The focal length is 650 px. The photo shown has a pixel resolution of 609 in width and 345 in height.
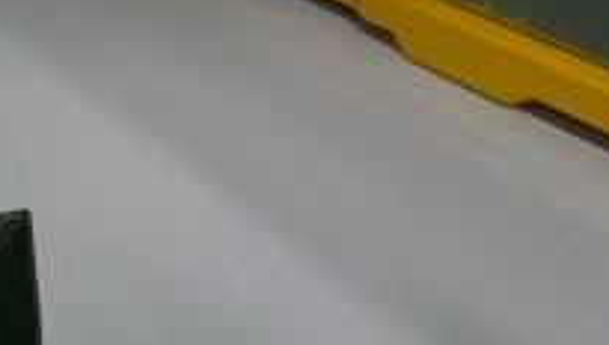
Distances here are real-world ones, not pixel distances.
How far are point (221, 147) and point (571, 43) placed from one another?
5.22 inches

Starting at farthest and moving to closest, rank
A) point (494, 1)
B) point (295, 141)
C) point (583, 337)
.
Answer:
point (494, 1) > point (295, 141) > point (583, 337)

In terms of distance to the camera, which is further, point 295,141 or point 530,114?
point 530,114

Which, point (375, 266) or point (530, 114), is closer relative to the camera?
point (375, 266)

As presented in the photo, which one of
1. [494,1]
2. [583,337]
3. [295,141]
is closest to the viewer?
[583,337]

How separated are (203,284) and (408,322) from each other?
5.7 cm

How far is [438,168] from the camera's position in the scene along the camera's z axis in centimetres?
22.5

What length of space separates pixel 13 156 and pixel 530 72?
0.185 meters

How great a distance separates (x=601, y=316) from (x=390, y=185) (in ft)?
0.241

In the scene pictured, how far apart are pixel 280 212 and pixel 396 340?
0.055m

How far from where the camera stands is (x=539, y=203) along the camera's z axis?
0.215m

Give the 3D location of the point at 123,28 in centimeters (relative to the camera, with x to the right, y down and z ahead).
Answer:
(-7.9, -6.3, 28.1)

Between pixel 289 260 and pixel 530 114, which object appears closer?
pixel 289 260

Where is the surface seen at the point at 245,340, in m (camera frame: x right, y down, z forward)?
(-0.015, 0.043, 0.166)

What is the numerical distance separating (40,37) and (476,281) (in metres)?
0.202

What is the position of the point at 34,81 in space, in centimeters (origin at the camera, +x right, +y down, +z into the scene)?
(-10.4, -3.5, 24.4)

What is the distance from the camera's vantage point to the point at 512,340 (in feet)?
0.566

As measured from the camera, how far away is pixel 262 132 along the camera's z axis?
0.232 metres

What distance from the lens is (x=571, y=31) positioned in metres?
0.237

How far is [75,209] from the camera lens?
0.195 m

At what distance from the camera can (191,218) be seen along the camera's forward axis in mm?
196

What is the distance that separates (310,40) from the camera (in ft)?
0.931

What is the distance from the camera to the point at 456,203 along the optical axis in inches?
8.34
